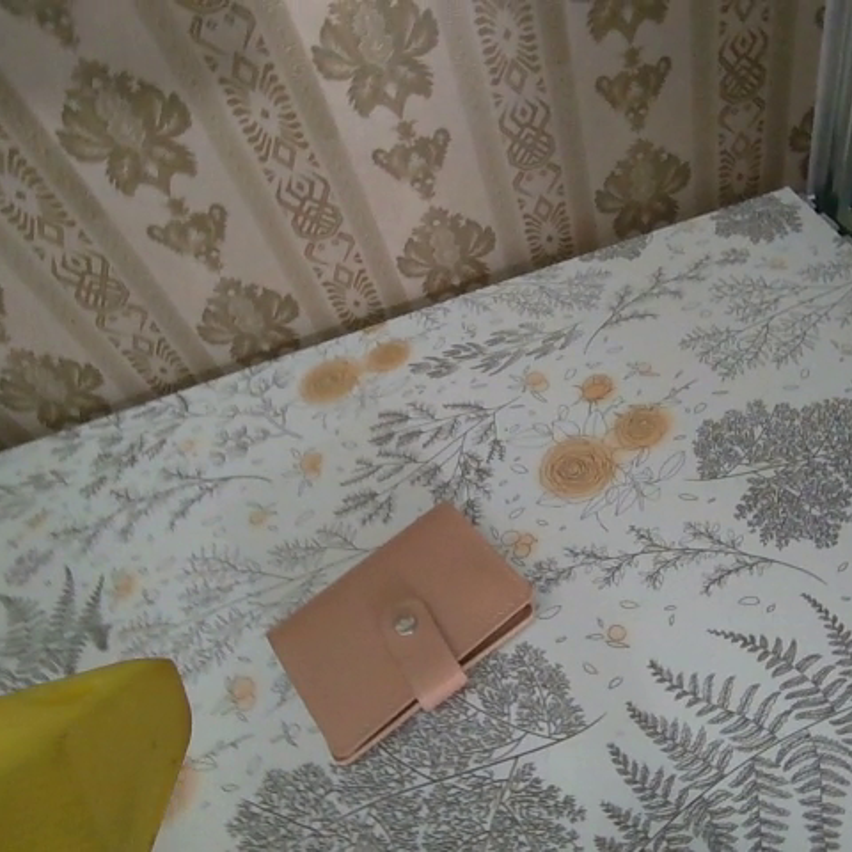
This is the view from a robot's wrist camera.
Prompt: How wide is the card holder at <386, 643>, so I know how far to open the claw?
Options: 9.3 in | 6.1 in | 4.0 in
Response: 4.0 in

Prompt: Please tell me the depth of the card holder at <386, 643> as seen from the camera.
Options: 11.8 in | 21.1 in
Response: 11.8 in

